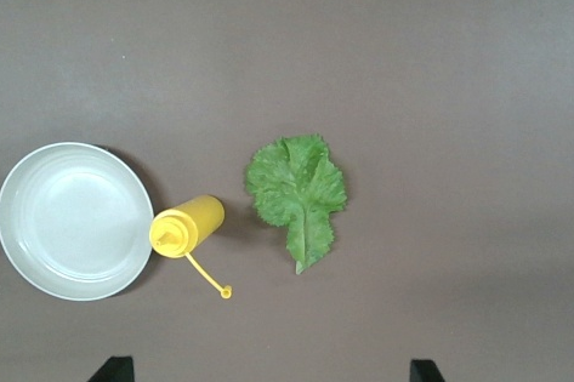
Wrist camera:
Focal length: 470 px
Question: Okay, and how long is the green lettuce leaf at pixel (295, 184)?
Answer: My estimate is 151 millimeters.

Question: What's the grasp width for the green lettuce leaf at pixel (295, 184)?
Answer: About 106 millimeters across.

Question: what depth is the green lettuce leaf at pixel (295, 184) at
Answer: Its depth is about 569 millimeters.

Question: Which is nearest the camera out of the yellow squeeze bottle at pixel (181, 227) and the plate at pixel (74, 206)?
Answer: The closer one is the yellow squeeze bottle.

